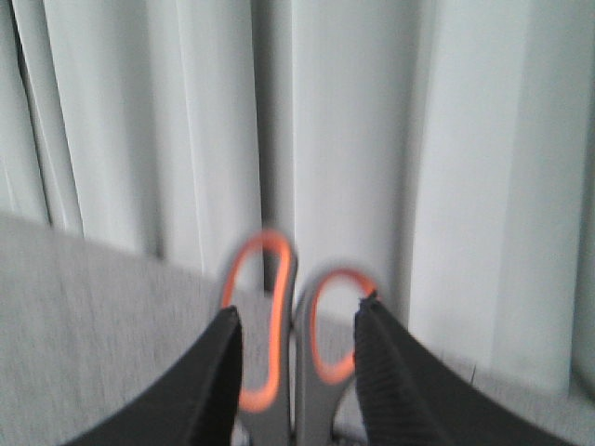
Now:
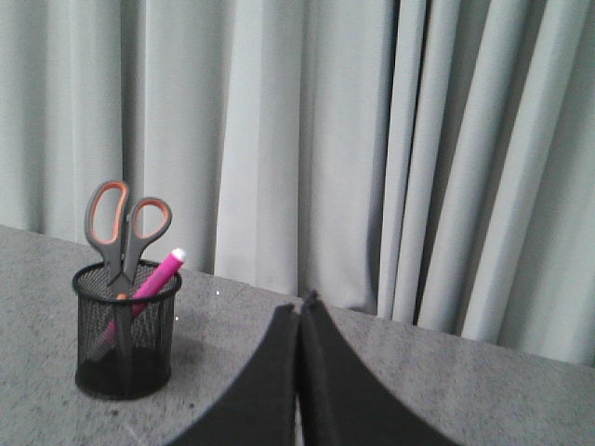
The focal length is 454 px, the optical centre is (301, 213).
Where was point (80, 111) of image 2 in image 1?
[201, 83]
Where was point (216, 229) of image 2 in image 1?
[409, 263]
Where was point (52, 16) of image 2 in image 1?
out of view
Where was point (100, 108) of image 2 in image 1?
[230, 76]
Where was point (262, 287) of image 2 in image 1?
[505, 374]
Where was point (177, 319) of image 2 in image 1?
out of view
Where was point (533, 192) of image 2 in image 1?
out of view
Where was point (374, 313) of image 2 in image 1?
out of view
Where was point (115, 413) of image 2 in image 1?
out of view
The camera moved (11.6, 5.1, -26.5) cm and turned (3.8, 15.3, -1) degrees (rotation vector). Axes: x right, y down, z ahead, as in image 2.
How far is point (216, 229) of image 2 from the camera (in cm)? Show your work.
In image 1: (409, 263)
Lens distortion: small
With the camera's turn undone = (409, 263) rotated by (-3.8, -15.3, 1) degrees = (285, 293)
Parallax in x = 285 - 216 = 69 px
Pixels from centre = 285 - 301 = -16 px
Depth = (focal length * move right - pixels from centre * move ahead) / parallax = (454 * 11.6 - (-16) * (-26.5)) / 69 = (5266.4 - 424) / 69 = 4842.4 / 69 = 70.2 cm
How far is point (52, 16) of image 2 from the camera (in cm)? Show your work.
In image 1: out of view, so can't triangulate
Depth ~ 68.9 cm
